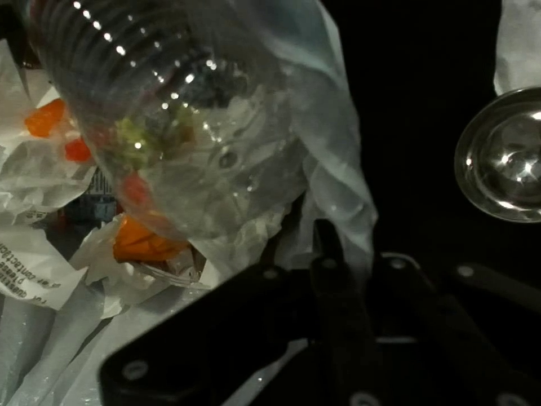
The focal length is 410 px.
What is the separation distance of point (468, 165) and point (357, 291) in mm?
327

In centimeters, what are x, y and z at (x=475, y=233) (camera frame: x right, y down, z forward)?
(22.9, 3.4, 46.8)

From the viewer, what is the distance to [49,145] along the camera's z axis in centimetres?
23.2

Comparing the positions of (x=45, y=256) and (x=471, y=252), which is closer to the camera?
(x=45, y=256)

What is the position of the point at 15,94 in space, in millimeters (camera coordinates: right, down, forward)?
(-140, -59, 223)

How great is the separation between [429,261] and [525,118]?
0.659 feet

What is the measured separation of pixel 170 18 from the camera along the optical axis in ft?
0.59

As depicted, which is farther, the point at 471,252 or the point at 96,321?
the point at 471,252

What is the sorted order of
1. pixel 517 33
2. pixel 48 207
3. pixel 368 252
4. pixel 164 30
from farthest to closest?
1. pixel 517 33
2. pixel 48 207
3. pixel 164 30
4. pixel 368 252

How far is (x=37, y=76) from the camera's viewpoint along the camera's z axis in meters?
0.23

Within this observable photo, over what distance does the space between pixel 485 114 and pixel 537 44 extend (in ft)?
0.26

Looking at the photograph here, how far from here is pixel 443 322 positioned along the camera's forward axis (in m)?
0.09

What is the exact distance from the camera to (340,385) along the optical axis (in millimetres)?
72

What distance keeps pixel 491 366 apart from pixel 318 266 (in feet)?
0.19

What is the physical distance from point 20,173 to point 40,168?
1.0 cm

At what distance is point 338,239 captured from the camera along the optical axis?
0.15 meters

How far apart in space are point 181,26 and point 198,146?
0.173 feet

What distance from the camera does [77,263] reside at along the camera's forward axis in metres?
0.25

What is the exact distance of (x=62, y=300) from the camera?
23.9cm

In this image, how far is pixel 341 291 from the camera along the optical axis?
10.7 cm

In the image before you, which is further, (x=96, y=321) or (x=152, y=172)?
(x=96, y=321)

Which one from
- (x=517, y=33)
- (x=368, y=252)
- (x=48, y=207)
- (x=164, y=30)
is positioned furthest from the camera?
(x=517, y=33)

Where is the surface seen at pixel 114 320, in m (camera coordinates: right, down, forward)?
(-0.095, 0.072, 0.250)
